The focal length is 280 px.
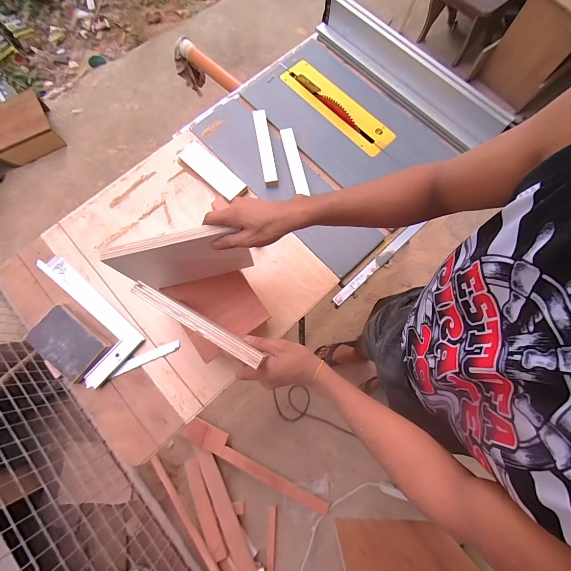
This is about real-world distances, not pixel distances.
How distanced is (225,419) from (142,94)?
1.981 meters

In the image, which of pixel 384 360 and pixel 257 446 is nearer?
pixel 384 360

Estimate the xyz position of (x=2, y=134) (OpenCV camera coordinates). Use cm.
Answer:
(-149.7, -80.0, 147.3)

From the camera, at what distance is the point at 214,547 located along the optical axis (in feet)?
3.611

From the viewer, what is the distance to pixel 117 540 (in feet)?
2.979

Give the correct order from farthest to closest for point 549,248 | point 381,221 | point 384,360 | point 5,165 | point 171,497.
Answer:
point 5,165 > point 171,497 > point 384,360 > point 381,221 > point 549,248

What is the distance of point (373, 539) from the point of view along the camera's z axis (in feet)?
3.292

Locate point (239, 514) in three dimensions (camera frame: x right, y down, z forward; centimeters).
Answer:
(-19.4, 95.6, 116.5)

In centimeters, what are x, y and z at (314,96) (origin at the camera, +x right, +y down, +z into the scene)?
(7.8, -50.3, 74.4)

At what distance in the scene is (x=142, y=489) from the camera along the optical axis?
1.134 meters

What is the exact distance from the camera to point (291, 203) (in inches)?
15.95

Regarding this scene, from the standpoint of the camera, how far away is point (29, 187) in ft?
5.112

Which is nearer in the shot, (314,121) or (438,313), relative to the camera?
(438,313)

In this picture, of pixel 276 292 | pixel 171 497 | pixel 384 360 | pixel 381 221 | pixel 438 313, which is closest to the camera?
pixel 438 313

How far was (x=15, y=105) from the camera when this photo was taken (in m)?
1.546

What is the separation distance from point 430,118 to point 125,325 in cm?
90.8

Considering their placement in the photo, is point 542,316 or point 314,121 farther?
point 314,121

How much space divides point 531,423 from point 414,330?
0.216 meters

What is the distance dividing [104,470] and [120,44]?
2.655 meters

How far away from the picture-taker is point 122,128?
5.575 ft

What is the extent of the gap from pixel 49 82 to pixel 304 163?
237.2cm

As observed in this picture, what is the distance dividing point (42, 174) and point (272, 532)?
7.112ft

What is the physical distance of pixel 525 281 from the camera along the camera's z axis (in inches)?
9.01
